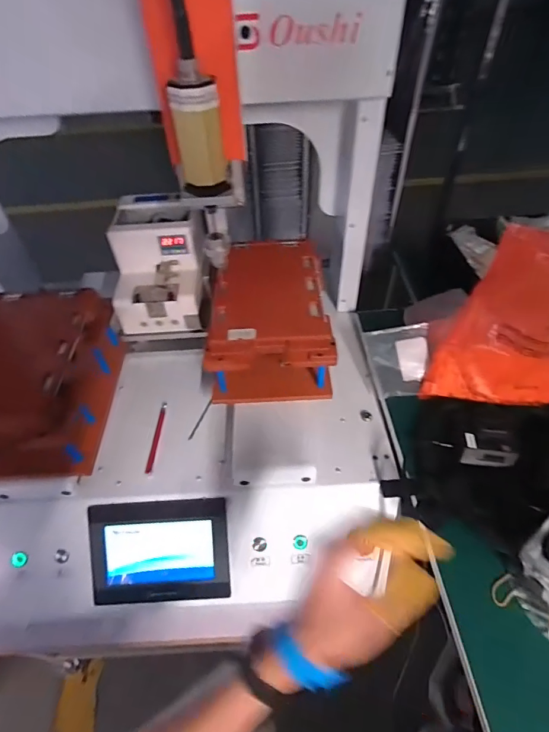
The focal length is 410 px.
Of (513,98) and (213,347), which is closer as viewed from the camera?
(213,347)

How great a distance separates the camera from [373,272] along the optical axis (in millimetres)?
1602

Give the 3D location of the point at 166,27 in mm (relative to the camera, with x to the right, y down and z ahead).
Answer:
(-108, -337, 405)

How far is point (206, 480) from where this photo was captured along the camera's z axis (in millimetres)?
609

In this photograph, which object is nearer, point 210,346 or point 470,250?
point 210,346

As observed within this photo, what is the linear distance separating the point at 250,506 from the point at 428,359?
380 millimetres

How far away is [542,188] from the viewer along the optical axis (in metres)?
1.839

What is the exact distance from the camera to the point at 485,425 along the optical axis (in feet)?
1.929

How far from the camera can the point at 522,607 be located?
1.520 feet

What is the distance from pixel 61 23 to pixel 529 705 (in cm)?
103.0

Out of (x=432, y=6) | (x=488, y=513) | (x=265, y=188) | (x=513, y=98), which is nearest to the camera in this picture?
(x=488, y=513)

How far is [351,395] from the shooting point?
2.279 feet

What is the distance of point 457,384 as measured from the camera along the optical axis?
0.639 metres

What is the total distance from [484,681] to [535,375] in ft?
1.287

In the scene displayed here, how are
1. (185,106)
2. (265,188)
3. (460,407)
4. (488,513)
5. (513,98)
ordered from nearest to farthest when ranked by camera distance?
(185,106)
(488,513)
(460,407)
(265,188)
(513,98)

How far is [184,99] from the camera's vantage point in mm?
417

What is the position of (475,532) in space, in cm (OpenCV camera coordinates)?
(25.6, 21.2, 51.7)

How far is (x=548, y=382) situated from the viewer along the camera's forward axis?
59.1cm

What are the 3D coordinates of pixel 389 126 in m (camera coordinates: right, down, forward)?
(0.364, -0.757, 1.283)

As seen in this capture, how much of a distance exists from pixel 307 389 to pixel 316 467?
0.123m

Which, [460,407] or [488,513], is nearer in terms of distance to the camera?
[488,513]

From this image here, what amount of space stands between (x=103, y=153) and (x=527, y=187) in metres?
1.901
